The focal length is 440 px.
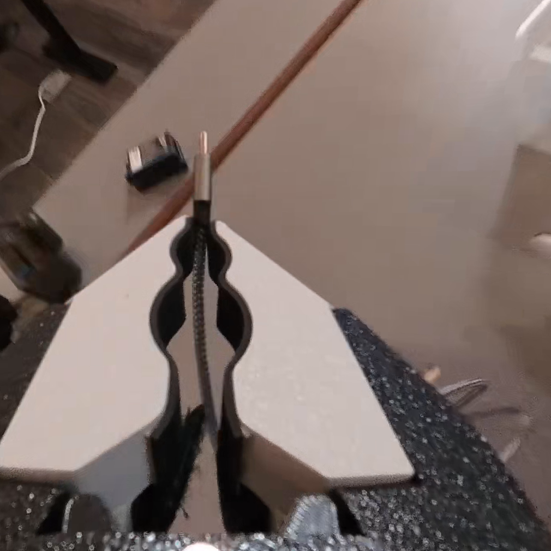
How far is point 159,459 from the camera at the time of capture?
0.070 metres

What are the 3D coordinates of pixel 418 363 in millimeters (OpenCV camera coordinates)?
(86, 58, 308)

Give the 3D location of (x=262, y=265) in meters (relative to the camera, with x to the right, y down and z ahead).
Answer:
(-0.005, -0.002, 0.111)

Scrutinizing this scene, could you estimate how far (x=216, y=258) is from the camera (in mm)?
118

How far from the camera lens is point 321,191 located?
0.379m

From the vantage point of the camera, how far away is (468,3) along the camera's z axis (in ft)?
1.370

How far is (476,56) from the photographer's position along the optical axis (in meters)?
0.393

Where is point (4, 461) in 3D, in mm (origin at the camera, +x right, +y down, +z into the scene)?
(-40, 28, 59)

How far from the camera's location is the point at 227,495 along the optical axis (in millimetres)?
300

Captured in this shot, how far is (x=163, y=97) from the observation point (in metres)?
0.481

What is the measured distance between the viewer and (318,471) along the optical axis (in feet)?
0.219

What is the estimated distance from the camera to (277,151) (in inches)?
16.08
